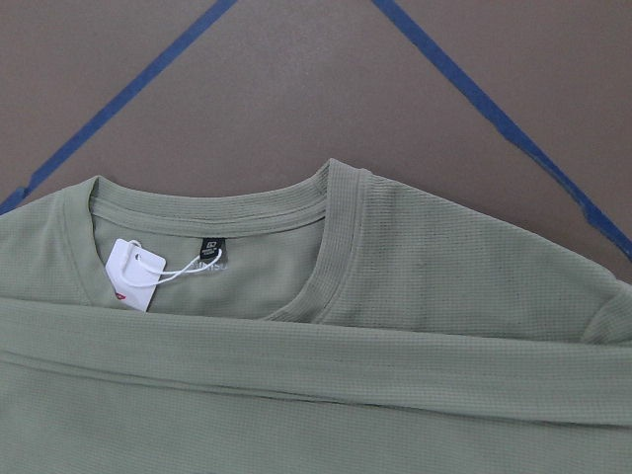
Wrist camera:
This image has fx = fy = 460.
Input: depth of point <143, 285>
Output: The depth is 294 millimeters.
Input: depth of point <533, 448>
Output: The depth is 247 millimeters.
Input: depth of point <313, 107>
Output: The depth is 289 millimeters.
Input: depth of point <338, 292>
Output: The depth is 273 millimeters.
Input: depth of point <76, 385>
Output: The depth is 297 millimeters.
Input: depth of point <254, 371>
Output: The depth is 276 millimeters.
